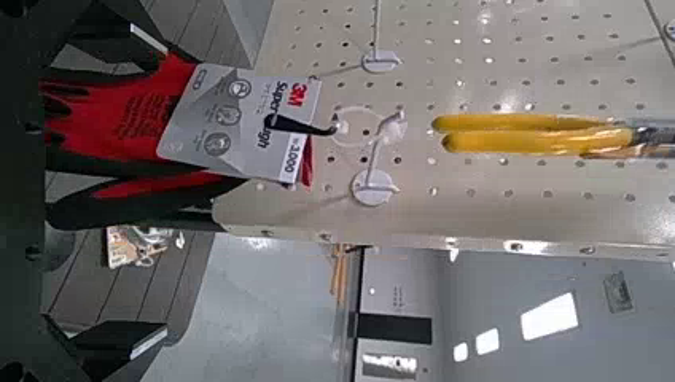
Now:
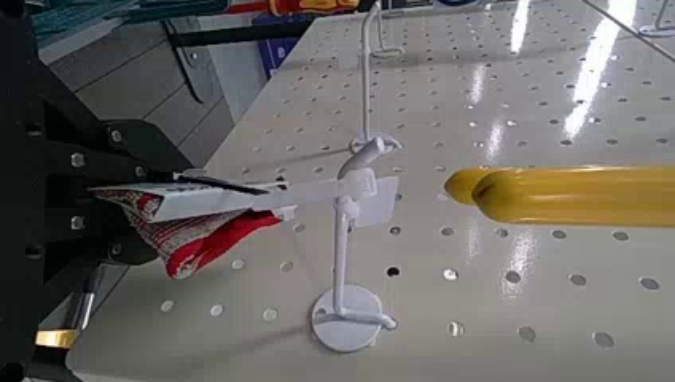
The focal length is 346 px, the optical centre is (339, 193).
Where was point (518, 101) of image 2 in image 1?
[495, 16]
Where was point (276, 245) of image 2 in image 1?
[320, 145]
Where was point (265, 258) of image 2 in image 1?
[315, 154]
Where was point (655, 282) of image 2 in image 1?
[544, 162]
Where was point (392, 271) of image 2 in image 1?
[397, 160]
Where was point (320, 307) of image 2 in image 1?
[357, 183]
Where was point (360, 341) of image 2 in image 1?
[381, 199]
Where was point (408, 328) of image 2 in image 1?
[406, 192]
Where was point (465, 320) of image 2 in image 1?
[440, 186]
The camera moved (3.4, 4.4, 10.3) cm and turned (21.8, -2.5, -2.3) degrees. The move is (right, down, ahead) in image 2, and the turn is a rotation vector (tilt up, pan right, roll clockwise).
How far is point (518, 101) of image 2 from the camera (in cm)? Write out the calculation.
In image 1: (495, 16)
Lens distortion: small
Corrected for the turn = (495, 16) rotated by (-21.8, 2.5, 2.3) degrees = (500, 165)
Disparity in y = 165 - 101 = 64 px
Pixels from centre = 165 - 193 = -28 px
Depth = (focal length * move down - pixels from centre * move ahead) / disparity = (346 * 4.4 - (-28) * 10.3) / 64 = (1522.4 - (-288.4)) / 64 = 1810.8 / 64 = 28.3 cm
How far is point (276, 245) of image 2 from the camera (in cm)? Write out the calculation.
In image 1: (320, 145)
Lens distortion: small
Corrected for the turn = (320, 145) rotated by (-21.8, 2.5, 2.3) degrees = (334, 278)
Disparity in x = 334 - 276 = 58 px
Pixels from centre = 334 - 339 = -5 px
Depth = (focal length * move right - pixels from centre * move ahead) / disparity = (346 * 3.4 - (-5) * 10.3) / 58 = (1176.4 - (-51.5)) / 58 = 1227.9 / 58 = 21.2 cm
